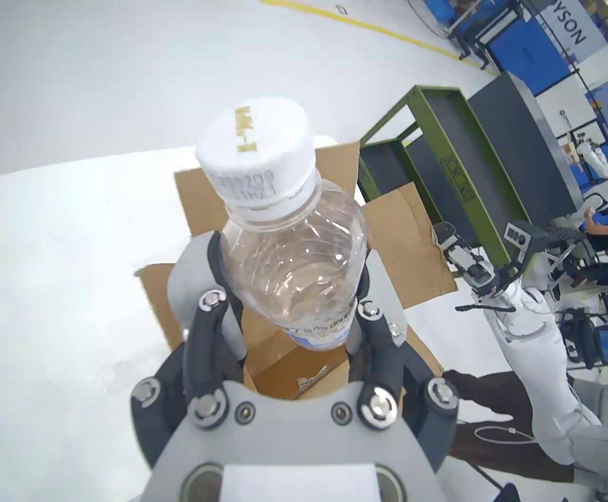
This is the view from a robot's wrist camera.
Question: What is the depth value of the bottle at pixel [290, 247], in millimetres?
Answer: About 93 mm.

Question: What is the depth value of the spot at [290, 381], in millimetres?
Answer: About 363 mm.

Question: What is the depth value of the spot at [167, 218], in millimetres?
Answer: About 454 mm.

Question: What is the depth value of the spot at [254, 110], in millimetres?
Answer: About 76 mm.

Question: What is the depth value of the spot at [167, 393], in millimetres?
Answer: About 70 mm.

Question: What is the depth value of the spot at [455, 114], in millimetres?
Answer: About 878 mm.

